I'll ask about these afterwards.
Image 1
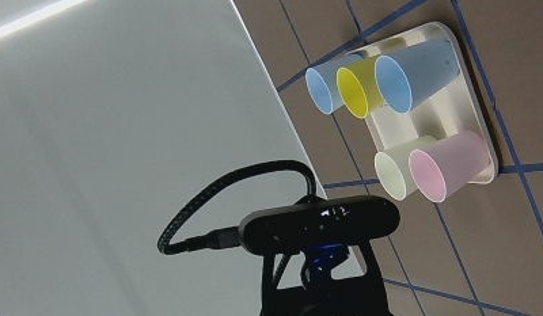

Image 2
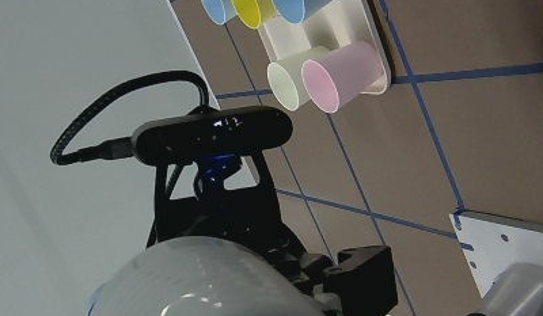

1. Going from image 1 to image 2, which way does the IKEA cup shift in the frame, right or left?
left
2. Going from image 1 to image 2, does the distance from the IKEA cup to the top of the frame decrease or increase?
decrease
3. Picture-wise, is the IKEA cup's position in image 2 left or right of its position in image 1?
left
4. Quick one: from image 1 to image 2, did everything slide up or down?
up
